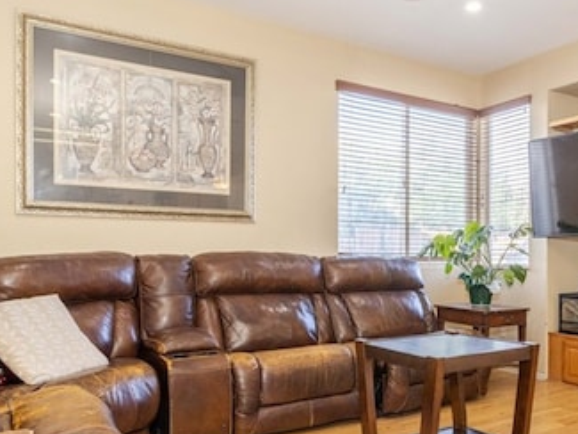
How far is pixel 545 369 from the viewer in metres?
4.57

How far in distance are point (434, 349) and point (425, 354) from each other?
0.16 meters

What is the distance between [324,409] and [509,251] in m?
2.64

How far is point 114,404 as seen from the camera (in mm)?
2868

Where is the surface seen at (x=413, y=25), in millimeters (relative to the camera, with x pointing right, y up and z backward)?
(986, 1481, -4443)

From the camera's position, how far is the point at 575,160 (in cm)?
429

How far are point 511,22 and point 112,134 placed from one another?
3.00 meters

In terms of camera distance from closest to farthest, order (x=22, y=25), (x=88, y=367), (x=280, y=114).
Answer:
(x=88, y=367), (x=22, y=25), (x=280, y=114)

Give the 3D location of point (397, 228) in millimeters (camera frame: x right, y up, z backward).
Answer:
(1002, -108, -5100)

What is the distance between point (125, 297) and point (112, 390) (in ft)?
2.85

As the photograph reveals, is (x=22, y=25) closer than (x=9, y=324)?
No

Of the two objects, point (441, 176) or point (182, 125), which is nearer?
point (182, 125)

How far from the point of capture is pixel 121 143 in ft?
13.5

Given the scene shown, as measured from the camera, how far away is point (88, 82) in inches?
159

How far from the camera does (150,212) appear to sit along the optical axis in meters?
4.17

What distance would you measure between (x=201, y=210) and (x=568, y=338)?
3.16m

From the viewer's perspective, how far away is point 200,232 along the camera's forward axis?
4315 millimetres

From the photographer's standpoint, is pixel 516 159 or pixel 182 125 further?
pixel 516 159

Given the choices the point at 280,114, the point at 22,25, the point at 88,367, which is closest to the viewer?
the point at 88,367

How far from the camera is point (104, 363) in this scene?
3.11 m

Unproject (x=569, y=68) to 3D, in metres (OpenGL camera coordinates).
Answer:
(2.38, 1.27, -4.58)

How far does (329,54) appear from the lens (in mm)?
4845

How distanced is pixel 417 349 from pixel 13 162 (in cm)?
274
